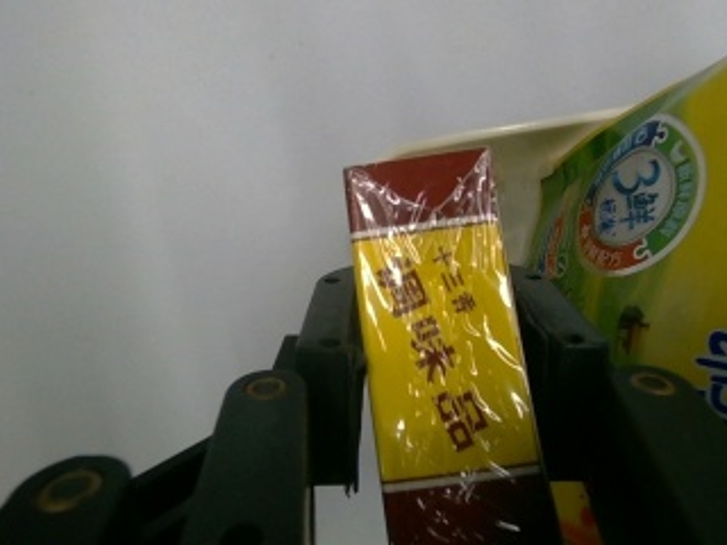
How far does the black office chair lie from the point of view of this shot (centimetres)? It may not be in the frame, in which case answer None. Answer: None
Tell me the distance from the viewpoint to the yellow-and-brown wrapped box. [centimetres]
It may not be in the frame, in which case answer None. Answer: That's 7.8 centimetres.
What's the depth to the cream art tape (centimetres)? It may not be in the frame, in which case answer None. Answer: None
